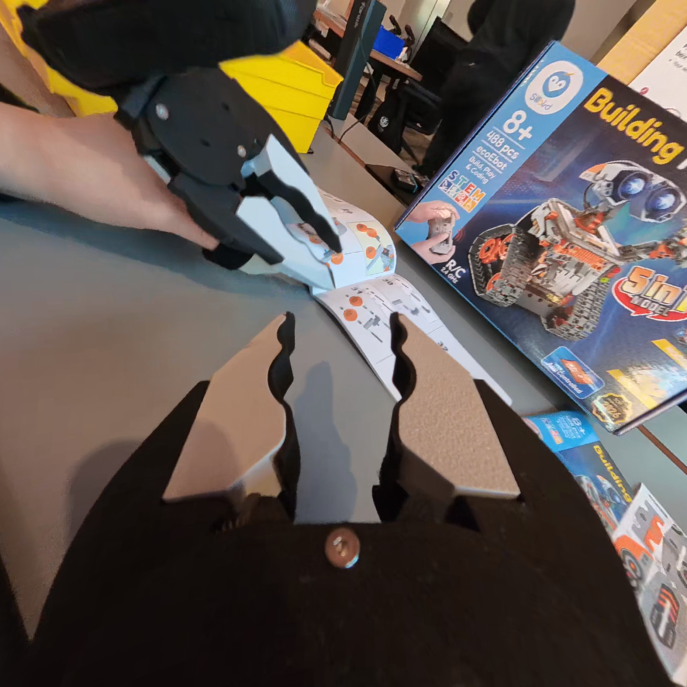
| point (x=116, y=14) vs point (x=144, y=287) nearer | Point (x=116, y=14). |
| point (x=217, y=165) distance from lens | 16.3 centimeters. |
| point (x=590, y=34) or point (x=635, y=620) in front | Point (x=635, y=620). |
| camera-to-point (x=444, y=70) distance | 241.4 centimeters. |
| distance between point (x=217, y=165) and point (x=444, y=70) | 324.0 centimeters. |
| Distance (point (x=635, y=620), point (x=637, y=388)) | 32.8 centimeters. |
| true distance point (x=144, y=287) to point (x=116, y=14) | 13.5 centimeters. |
